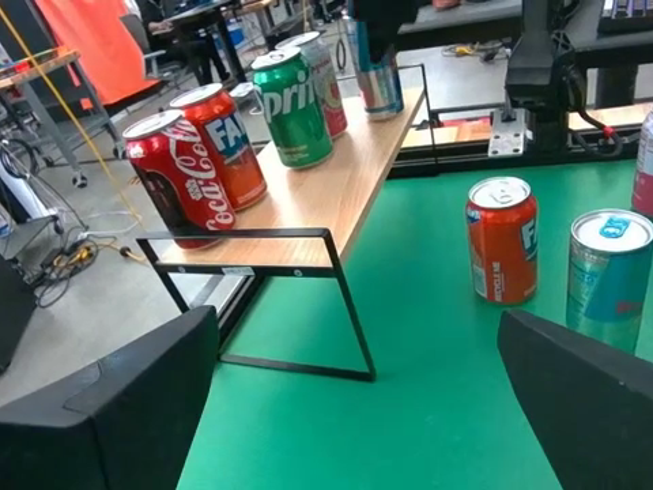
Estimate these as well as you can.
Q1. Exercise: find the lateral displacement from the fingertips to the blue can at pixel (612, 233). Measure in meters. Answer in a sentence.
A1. With respect to the gripper tips, the lateral displacement of the blue can at pixel (612, 233) is 0.198 meters to the right.

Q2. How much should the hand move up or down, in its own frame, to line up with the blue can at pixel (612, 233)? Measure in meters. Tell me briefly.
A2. Move the gripper 0.041 meters down.

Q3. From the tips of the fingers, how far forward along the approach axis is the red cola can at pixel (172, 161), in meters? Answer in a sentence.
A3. To be level with the red cola can at pixel (172, 161), the gripper must still advance 0.277 meters.

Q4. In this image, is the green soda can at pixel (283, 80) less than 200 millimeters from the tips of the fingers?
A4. Nope

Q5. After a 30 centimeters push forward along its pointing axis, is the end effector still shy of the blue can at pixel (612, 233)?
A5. Nope

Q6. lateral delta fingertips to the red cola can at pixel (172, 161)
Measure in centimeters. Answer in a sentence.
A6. The side offset from the fingertips to the red cola can at pixel (172, 161) works out to 13.6 centimeters to the left.

